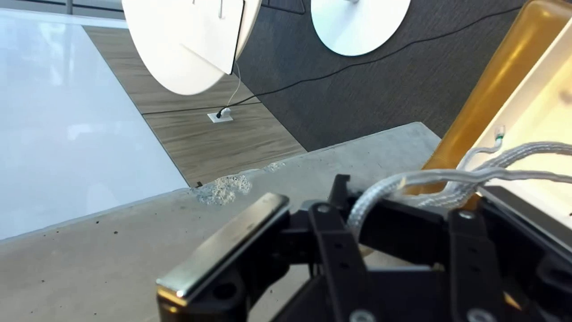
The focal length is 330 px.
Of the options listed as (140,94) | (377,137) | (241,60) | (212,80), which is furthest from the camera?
(241,60)

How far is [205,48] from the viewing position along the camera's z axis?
3.456 ft

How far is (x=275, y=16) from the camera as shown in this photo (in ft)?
7.101

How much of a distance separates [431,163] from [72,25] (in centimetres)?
284.5

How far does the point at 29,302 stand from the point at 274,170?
0.600m

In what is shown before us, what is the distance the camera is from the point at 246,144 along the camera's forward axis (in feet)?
6.930

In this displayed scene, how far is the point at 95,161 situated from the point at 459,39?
6.172 feet

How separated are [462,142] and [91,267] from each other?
864 mm

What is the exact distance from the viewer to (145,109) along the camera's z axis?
2108 mm

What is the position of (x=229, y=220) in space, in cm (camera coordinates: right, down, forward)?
(-12.9, 13.4, 74.9)

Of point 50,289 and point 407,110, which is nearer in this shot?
point 50,289

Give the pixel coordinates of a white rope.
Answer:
(438,175)

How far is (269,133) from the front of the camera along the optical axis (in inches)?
88.22

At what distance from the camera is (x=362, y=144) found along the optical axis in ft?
4.033

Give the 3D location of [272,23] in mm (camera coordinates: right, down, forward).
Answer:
(-85, -927, 2197)

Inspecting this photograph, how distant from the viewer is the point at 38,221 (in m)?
1.441

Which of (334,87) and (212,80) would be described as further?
(334,87)

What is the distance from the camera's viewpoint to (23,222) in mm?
1419
